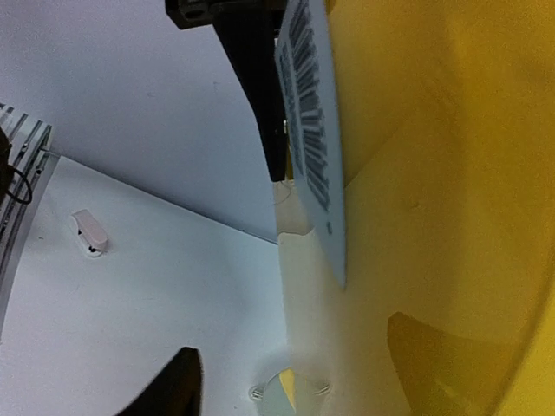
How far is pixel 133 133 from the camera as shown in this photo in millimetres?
402

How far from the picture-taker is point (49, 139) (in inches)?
14.62

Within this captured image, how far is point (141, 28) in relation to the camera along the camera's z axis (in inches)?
10.97

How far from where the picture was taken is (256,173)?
0.518 m

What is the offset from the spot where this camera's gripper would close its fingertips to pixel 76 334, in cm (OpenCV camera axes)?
(-23.5, 10.1, 19.3)

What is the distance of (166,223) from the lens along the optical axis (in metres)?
0.480

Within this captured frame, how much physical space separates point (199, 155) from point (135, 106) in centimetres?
13.3

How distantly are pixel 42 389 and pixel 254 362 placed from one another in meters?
0.329

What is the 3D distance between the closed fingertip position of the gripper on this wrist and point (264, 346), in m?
0.437

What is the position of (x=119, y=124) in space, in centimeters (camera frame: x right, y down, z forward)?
(-22.1, -12.3, 38.4)

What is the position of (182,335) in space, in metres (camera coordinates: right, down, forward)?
(-0.128, 0.184, 0.392)

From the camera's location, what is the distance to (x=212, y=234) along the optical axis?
0.542 m

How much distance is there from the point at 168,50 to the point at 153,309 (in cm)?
34.4

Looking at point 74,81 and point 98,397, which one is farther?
point 74,81

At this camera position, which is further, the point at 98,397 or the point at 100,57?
the point at 100,57

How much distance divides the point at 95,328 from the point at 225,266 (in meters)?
0.259

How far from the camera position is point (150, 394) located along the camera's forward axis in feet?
0.205

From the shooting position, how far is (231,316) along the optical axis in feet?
1.551

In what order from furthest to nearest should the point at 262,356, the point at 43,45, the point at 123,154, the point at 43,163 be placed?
the point at 262,356 → the point at 123,154 → the point at 43,163 → the point at 43,45

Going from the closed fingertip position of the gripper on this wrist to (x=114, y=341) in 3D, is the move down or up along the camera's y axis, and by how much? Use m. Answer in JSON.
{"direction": "down", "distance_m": 0.116}

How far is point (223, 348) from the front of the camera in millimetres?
427

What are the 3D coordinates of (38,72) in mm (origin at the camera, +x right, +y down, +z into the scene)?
(-309, -181, 283)

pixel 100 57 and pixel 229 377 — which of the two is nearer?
pixel 100 57

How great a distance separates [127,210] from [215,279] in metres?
0.186

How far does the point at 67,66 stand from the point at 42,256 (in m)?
0.246

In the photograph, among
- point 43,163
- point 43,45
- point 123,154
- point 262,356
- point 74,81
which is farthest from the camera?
point 262,356
